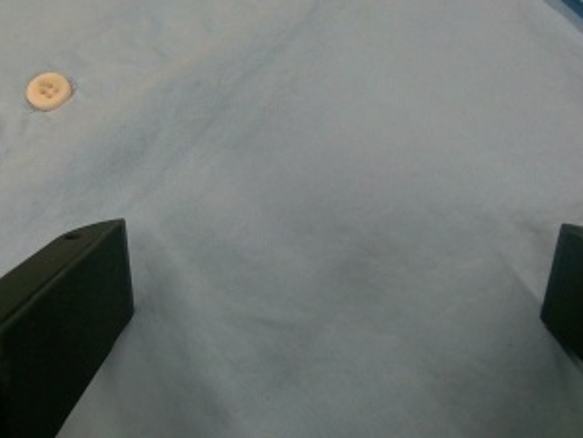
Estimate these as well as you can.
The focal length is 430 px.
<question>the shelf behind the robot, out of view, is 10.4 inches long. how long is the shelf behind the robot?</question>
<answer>the shelf behind the robot is 10.4 inches long.</answer>
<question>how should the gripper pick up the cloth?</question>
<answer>pinch a loose fold of the fabric gently and lift it slowly so it doesn't snag or pull on the button.</answer>
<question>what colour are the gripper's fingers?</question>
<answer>the gripper's fingers are black.</answer>
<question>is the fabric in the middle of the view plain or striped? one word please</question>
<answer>plain</answer>
